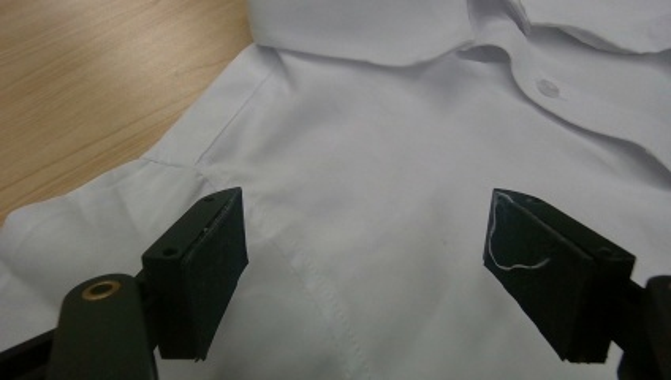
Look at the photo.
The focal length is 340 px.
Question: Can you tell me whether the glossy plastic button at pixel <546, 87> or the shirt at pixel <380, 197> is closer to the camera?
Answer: shirt

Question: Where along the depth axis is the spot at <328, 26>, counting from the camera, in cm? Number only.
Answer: 14.9

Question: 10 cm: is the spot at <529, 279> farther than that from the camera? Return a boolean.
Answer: false

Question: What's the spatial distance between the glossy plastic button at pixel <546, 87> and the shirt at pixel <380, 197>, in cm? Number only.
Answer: 9.6

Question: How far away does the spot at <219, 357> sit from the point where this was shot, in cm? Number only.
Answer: 10.0

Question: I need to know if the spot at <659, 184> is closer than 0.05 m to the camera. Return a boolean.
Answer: false

